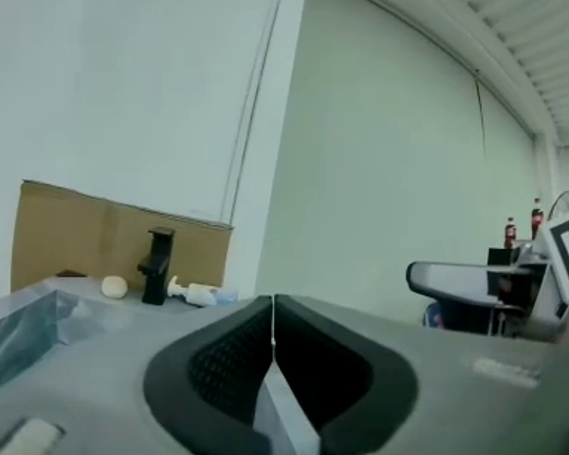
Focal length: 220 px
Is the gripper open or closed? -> The gripper looks closed or nearly closed, with its fingertips almost touching.
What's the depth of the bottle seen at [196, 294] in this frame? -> Roughly 48.5cm.
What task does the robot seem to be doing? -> It seems to be working around a sink area, but the exact task isn't clear.
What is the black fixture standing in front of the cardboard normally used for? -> Dispensing water
